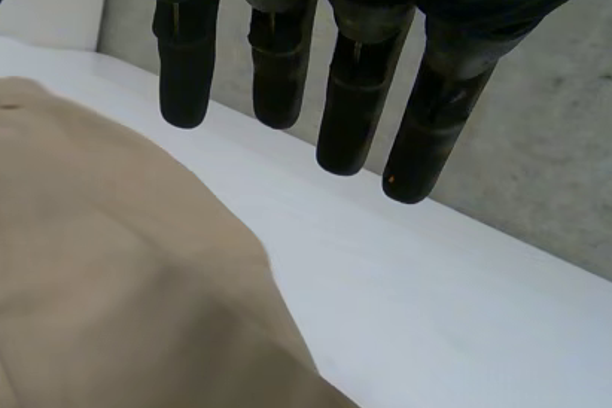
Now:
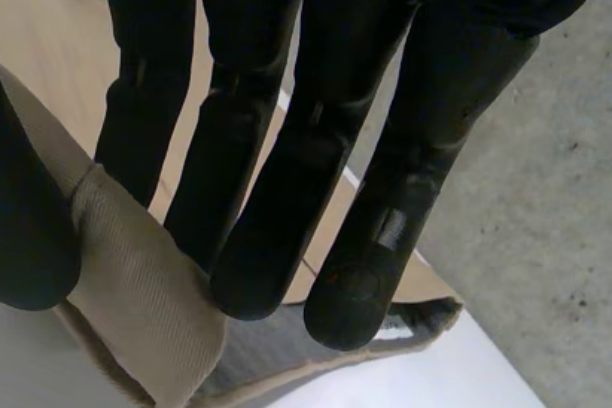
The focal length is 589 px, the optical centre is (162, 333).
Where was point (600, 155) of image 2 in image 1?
[585, 78]
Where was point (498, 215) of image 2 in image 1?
[521, 159]
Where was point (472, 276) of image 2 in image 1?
[524, 216]
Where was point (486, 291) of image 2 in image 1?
[542, 223]
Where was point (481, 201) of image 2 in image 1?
[502, 155]
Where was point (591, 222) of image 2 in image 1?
[605, 132]
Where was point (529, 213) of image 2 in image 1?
[547, 147]
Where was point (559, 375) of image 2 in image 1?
out of view
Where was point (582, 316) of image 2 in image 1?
out of view
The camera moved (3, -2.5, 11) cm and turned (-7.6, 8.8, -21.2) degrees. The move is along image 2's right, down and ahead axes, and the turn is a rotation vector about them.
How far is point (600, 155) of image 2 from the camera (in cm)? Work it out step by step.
Same point in image 1: (585, 78)
Lens distortion: too large to triangulate
Depth ≈ 48.9 cm
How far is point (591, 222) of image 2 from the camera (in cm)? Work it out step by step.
Same point in image 1: (605, 132)
Lens distortion: too large to triangulate
Depth ≈ 49.8 cm
